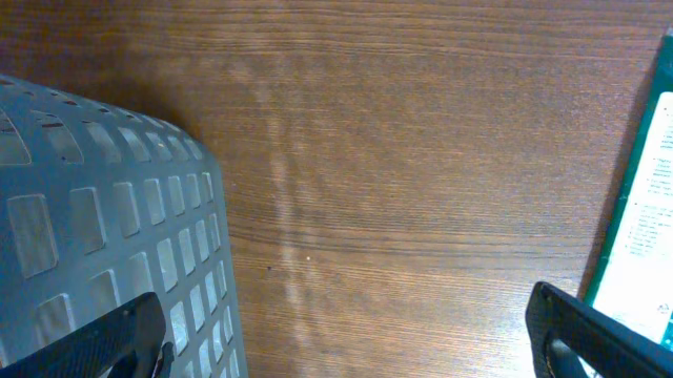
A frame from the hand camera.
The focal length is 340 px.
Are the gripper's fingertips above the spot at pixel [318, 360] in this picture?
yes

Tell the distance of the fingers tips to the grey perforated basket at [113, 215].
11.6 cm

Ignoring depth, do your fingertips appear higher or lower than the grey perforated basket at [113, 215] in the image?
lower

